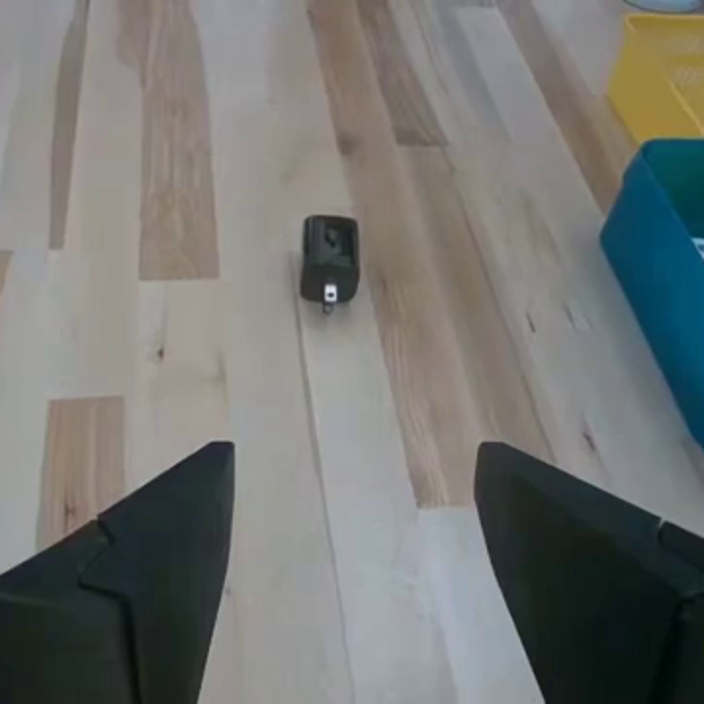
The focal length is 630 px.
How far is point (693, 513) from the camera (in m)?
0.32
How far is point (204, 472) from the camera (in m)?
0.09
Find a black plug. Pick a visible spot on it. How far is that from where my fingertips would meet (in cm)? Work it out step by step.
Where the fingertips would meet: at (359, 465), depth ~ 10.9 cm
Black plug: at (331, 259), depth ~ 34.6 cm
Forward = object depth - fingertip depth = 34.6 - 10.9 = 23.7 cm
Right of the fingertips ~ 0.8 cm
Down from the fingertips ~ -7.3 cm
Straight-line distance = sqrt(forward**2 + right**2 + down**2) = sqrt(23.7**2 + 0.8**2 + (-7.3)**2) = 24.8 cm
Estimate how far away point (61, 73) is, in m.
0.46
